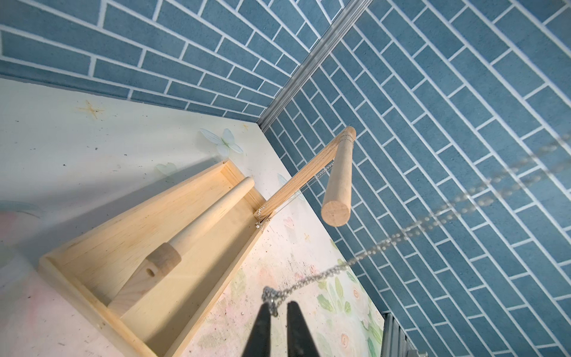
- closer to camera (point (x=441, y=134) vs point (x=311, y=329)): Point (x=311, y=329).
- estimated 3D distance, point (x=311, y=329) to point (x=166, y=215): 32 cm.
- point (x=166, y=215) z distance from camera: 30 cm.
- closer to camera (point (x=162, y=258) vs point (x=495, y=346)): Point (x=162, y=258).
- line length point (x=174, y=24) to point (x=162, y=258): 38 cm.
- Distance (point (x=495, y=346), point (x=460, y=150)): 47 cm.
- depth to point (x=460, y=150): 48 cm.
- depth of point (x=174, y=24): 34 cm.
